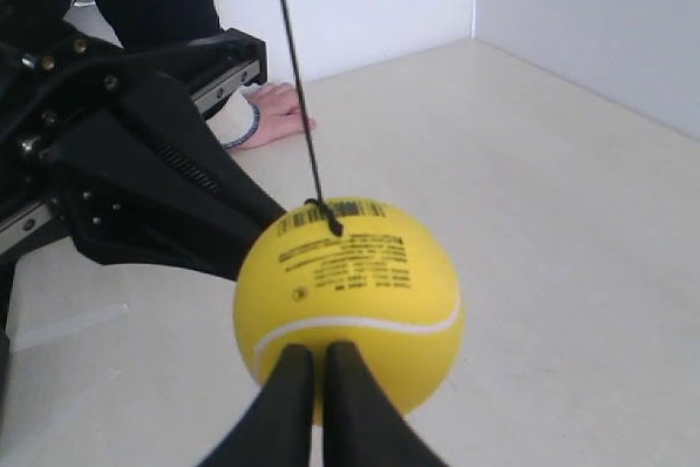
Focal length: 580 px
Prompt: Measure how far the ball at pixel x=348, y=290 is from the gripper's fingertips. Measure in cm.
Response: 2.1 cm

